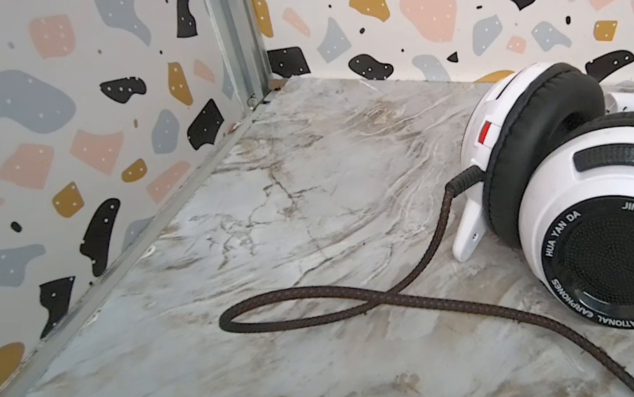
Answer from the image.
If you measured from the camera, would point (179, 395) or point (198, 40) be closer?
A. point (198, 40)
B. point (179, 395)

B.

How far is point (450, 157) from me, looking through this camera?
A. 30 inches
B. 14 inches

B.

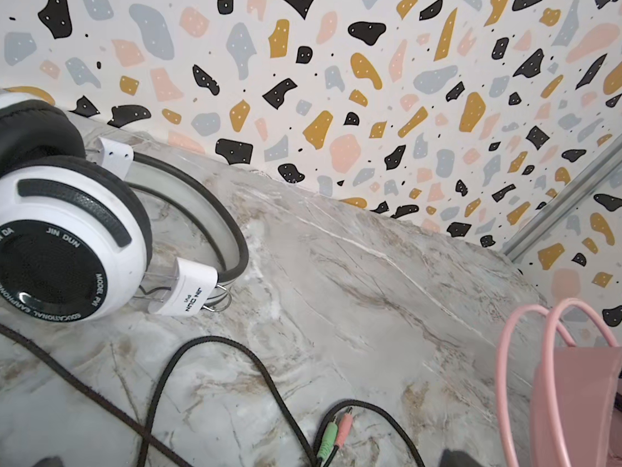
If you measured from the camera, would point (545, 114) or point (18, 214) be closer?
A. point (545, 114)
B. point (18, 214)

B.

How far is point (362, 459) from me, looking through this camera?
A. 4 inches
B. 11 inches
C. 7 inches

B.

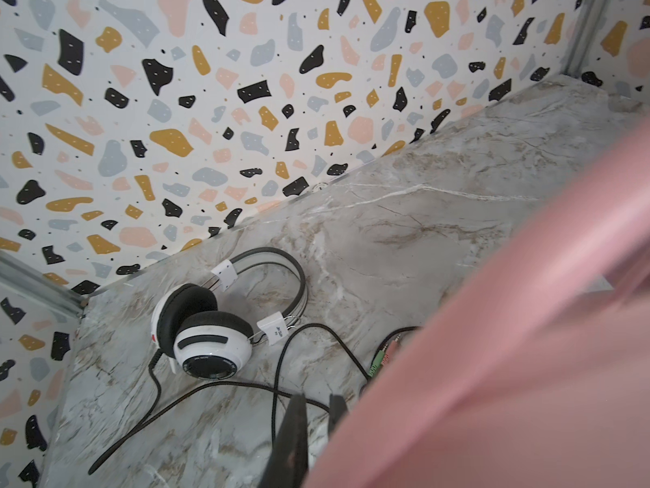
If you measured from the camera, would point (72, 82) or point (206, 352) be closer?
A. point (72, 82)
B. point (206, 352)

B.

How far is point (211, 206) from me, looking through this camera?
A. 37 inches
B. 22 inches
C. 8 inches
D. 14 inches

B.

